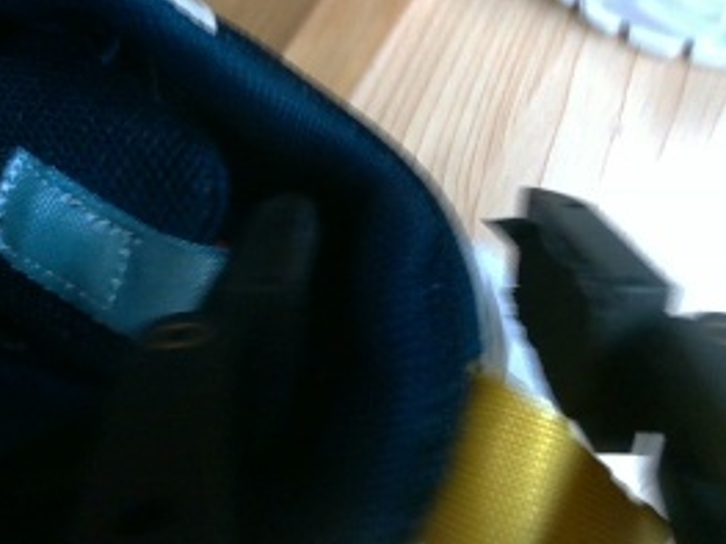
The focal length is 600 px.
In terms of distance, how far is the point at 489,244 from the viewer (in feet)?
0.548

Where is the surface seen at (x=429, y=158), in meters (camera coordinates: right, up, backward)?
(0.019, 0.033, -0.171)

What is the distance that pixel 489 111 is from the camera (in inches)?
6.79

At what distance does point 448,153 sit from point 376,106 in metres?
0.025

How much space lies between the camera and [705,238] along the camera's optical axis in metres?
0.164

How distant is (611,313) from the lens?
7.7 cm

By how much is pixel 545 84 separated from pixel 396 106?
44 millimetres

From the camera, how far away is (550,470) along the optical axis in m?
0.078

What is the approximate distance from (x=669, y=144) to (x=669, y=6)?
37mm

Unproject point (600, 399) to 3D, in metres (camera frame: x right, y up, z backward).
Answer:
(0.033, -0.017, -0.082)

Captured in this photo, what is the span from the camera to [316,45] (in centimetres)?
17.4

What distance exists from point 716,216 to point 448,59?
3.49 inches

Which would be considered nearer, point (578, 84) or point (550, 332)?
point (550, 332)

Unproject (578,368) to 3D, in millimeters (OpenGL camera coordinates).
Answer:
(30, -13, -83)

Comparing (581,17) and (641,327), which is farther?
(581,17)

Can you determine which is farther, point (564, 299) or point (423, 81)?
point (423, 81)

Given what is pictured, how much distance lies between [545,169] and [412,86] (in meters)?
0.046

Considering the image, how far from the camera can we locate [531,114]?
17.2 centimetres

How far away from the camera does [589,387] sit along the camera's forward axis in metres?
0.081

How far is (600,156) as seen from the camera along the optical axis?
169 millimetres
